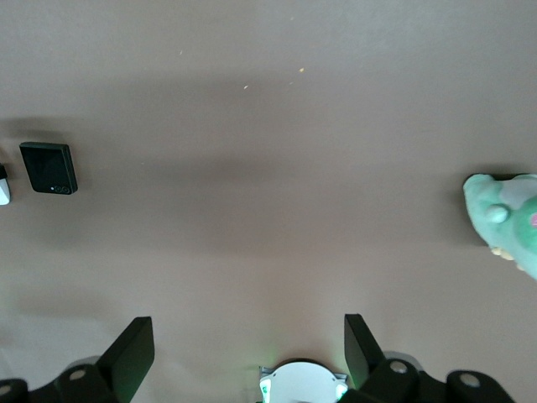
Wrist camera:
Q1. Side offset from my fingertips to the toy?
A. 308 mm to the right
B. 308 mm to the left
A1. A

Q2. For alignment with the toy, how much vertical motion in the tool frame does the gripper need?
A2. 14 mm up

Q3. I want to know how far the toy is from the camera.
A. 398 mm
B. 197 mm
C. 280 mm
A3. A

